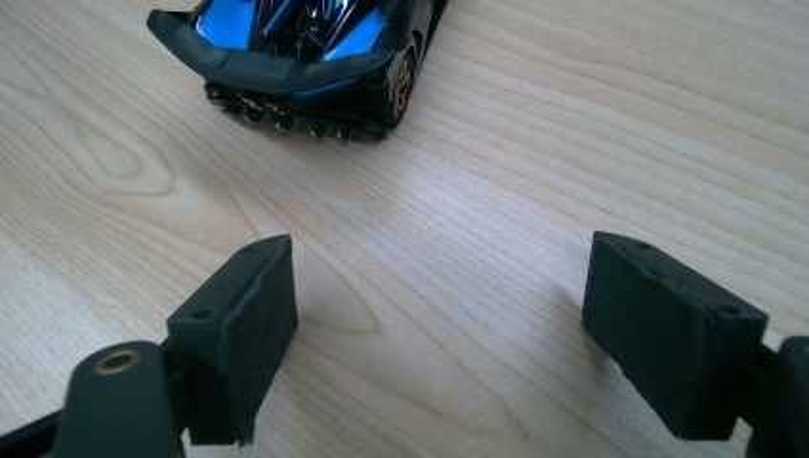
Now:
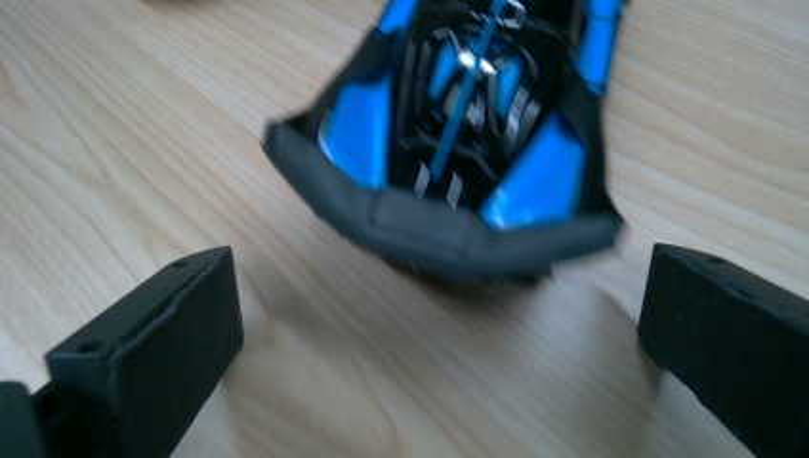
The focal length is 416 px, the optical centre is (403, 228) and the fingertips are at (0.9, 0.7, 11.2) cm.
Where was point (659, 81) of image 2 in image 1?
[500, 9]
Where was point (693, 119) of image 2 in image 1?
[521, 32]
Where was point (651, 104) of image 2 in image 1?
[491, 25]
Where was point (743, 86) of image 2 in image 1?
[564, 10]
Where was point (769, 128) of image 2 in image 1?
[579, 37]
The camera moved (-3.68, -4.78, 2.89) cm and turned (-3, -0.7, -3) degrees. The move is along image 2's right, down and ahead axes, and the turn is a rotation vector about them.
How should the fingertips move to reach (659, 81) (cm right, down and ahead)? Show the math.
In image 1: (500, 9)
Lens distortion: small
Corrected for the turn = (500, 9) rotated by (3, 0.7, 3) degrees = (521, -15)
Disparity in x = 521 - 659 = -138 px
Pixels from centre = 521 - 403 = 118 px
Depth = (focal length * move right - pixels from centre * move ahead) / disparity = (416 * (-3.68) - 118 * 2.89) / (-138) = (-1530.88 - 341.02) / (-138) = -1871.9 / (-138) = 13.6 cm
Right of the camera = (x - centre x) * depth / focal length = (659 - 403) * 13.6 / 416 = 8.4 cm
Down from the camera = (y - centre y) * depth / focal length = (81 - 228) * 13.6 / 416 = -4.8 cm
From the fingertips = (right, down, depth) - fingertips = (8.4, -4.8, 13.6) - (0.9, 0.7, 11.2) = (7.5, -5.5, 2.4) cm
Is that point where the fingertips would close? no
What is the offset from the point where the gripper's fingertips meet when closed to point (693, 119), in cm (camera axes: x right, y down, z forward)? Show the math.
In image 1: (521, 32)
Lens distortion: small
Corrected for the turn = (521, 32) rotated by (3, 0.7, 3) degrees = (541, 11)
Disparity in x = 541 - 693 = -152 px
Pixels from centre = 541 - 403 = 138 px
Depth = (focal length * move right - pixels from centre * move ahead) / disparity = (416 * (-3.68) - 138 * 2.89) / (-152) = (-1530.88 - 398.82) / (-152) = -1929.7 / (-152) = 12.7 cm
Right of the camera = (x - centre x) * depth / focal length = (693 - 403) * 12.7 / 416 = 8.9 cm
Down from the camera = (y - centre y) * depth / focal length = (119 - 228) * 12.7 / 416 = -3.3 cm
From the fingertips = (right, down, depth) - fingertips = (8.9, -3.3, 12.7) - (0.9, 0.7, 11.2) = (8.0, -4.0, 1.5) cm
Is that point where the fingertips would close? no
